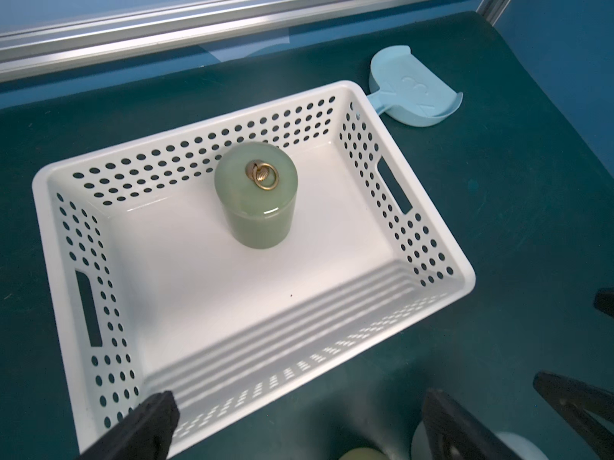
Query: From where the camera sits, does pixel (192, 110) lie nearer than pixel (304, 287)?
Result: no
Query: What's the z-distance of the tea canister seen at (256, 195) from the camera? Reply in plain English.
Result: Maybe 23.1 centimeters.
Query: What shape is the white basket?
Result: It is a rectangle with rounded corners.
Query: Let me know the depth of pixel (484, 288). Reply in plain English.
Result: It's 32.3 centimeters away.
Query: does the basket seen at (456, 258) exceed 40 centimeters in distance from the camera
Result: no
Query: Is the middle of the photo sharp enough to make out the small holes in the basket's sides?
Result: Yes, the holes are clear and easy to make out.
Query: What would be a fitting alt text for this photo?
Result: A green lidded container with a ring on top sits in a white perforated basket on a dark green table, with a light blue dustpan-like scoop behind it.
